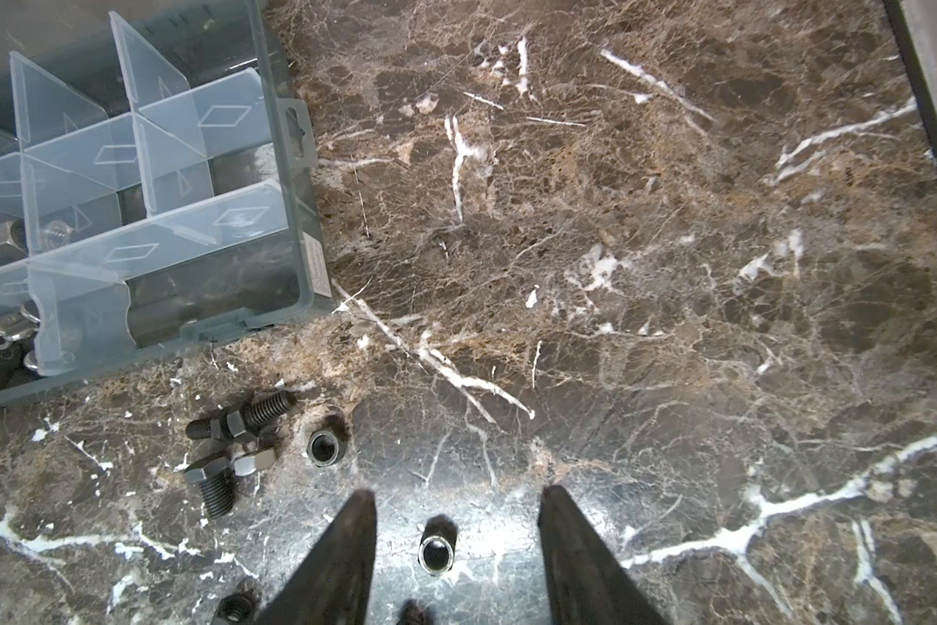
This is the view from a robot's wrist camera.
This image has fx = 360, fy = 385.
Left or right: which way must the jaws travel to line up with the black nut? Reply in plain English.

Left.

What is the projected distance from the fingertips to the box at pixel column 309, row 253 along the approach direction? No need to be exact. Reply in plain English.

Approximately 13 cm.

How far forward until the jaws are level with the black nut? No need to be exact. Reply in plain English.

6 cm more.

do i go right to grab the box? Yes or no?

No

